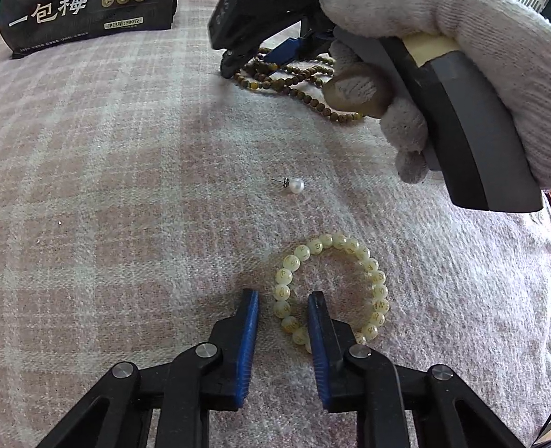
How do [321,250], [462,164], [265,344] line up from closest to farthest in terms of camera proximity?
[462,164], [265,344], [321,250]

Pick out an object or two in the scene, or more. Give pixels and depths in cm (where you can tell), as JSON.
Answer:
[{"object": "pink plaid blanket", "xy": [102, 198], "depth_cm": 12.2}, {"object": "pale bead bracelet", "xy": [336, 287]}, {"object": "pearl earring", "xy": [294, 185], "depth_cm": 14.8}]

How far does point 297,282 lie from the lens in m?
0.126

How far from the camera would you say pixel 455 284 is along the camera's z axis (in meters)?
0.148

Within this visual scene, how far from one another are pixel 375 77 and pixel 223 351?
0.387 feet

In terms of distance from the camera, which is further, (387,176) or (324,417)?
(387,176)

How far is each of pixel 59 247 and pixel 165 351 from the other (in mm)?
74

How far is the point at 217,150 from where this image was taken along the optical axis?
15.5 centimetres

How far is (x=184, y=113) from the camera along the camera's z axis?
165 millimetres

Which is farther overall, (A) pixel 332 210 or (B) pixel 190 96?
(B) pixel 190 96

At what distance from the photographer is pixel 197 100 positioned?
0.174 m

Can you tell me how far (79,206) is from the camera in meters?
0.117

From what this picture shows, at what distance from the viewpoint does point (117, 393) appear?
55mm

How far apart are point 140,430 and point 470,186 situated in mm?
135

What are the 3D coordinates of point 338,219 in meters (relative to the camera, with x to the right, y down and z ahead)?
(0.035, -0.003, 0.151)

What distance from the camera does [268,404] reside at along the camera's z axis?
3.78 inches

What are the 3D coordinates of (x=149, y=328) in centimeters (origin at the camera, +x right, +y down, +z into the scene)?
(-5.3, 4.3, 10.1)

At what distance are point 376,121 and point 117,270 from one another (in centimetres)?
21.8
